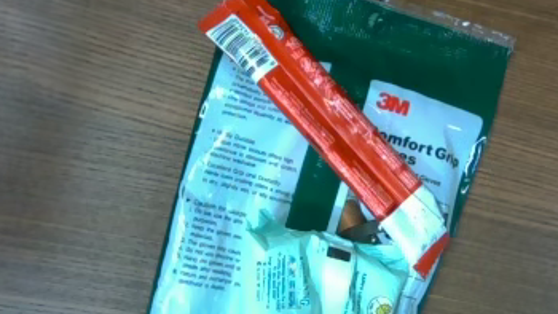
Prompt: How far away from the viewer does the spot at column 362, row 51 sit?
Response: Roughly 9.8 inches.

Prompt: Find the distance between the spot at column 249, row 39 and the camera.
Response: Roughly 9.3 inches.

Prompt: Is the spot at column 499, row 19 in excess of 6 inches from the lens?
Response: Yes.

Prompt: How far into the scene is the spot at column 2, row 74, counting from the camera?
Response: Roughly 10.2 inches.

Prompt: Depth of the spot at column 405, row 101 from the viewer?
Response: Roughly 9.6 inches.

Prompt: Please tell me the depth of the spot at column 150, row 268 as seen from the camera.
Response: Roughly 10.0 inches.

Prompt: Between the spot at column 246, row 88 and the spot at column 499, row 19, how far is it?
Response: Roughly 5.4 inches.

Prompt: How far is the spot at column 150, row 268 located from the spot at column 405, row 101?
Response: Roughly 5.7 inches.

